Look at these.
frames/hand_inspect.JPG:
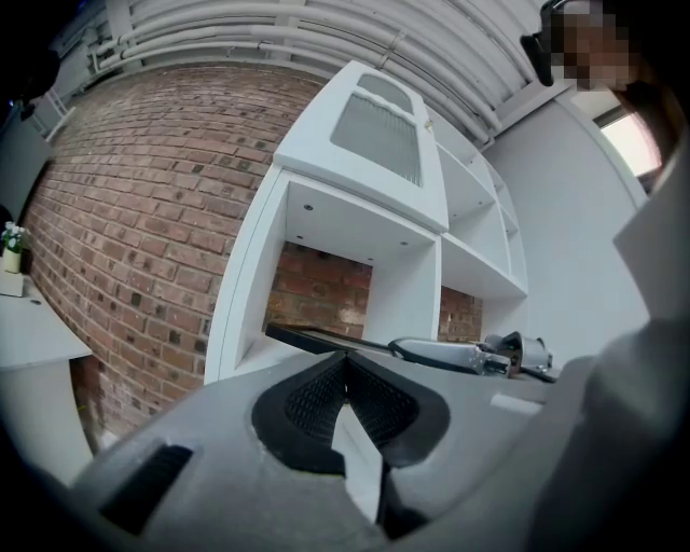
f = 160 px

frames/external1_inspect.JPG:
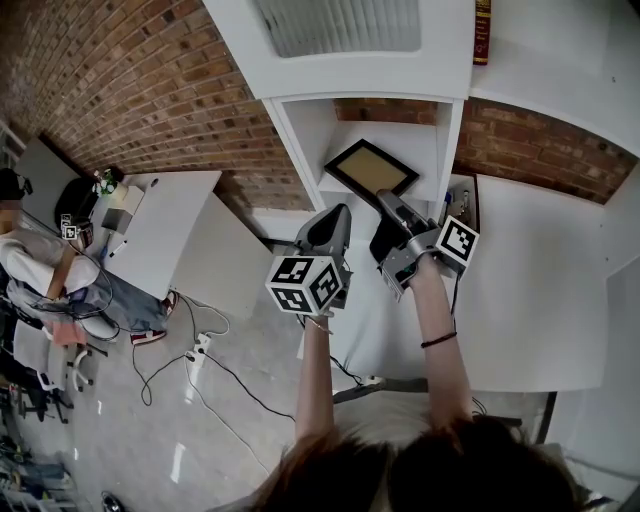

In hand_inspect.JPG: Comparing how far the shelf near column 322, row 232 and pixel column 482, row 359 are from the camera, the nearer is pixel column 482, row 359.
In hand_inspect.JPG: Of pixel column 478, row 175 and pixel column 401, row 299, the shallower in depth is pixel column 401, row 299.
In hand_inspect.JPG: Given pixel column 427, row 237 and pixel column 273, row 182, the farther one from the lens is pixel column 427, row 237.
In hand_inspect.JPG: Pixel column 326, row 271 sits 0.500 meters from the camera.
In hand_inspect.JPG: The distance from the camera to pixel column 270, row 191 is 0.175 meters.
